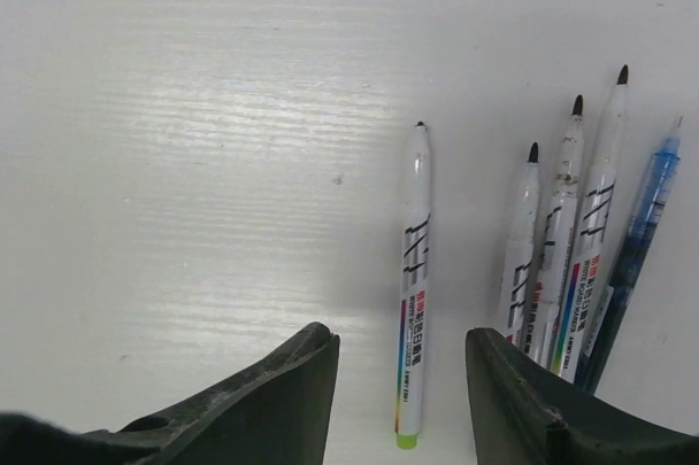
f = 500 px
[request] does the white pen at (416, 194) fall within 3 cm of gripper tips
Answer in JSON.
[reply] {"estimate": false}
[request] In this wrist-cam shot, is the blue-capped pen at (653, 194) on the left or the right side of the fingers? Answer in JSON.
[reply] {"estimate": "right"}
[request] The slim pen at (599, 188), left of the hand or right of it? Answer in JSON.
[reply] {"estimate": "right"}
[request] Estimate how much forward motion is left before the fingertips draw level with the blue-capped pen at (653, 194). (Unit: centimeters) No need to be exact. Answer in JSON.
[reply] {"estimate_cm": 6}
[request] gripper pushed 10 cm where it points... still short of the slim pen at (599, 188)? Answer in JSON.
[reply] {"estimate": false}
